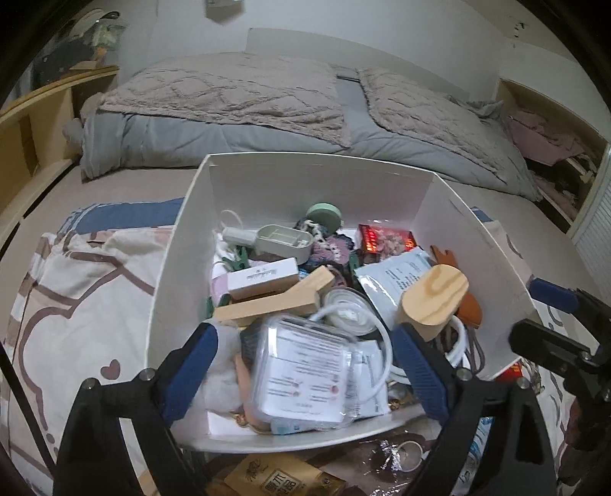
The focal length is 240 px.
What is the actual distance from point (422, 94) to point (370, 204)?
70.8 centimetres

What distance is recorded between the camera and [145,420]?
4.5cm

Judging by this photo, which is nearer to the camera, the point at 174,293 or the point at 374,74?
the point at 174,293

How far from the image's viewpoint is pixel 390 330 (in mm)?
194

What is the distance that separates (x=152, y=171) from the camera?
44.6cm

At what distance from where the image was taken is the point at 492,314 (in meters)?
0.195

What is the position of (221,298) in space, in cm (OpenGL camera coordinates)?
(-7.9, -3.5, -21.4)

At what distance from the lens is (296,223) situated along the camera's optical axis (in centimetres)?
31.6

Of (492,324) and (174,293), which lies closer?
(174,293)

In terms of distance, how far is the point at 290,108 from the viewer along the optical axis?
1.636 ft

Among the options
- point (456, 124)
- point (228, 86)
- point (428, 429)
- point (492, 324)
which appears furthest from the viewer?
point (456, 124)

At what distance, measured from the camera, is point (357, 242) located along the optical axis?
0.321 meters

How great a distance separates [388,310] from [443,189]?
0.197 meters

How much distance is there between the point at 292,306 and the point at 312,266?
0.280 feet

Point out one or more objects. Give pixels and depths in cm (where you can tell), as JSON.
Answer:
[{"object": "clear plastic lidded container", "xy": [302, 374]}, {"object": "white storage box", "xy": [180, 263], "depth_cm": 15.5}, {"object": "bed", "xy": [267, 107], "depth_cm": 48.6}]

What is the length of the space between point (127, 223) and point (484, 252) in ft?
1.604

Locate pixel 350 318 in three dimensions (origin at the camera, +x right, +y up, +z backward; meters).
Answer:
(0.041, -0.049, -0.195)

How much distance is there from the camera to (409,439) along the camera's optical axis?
0.140m
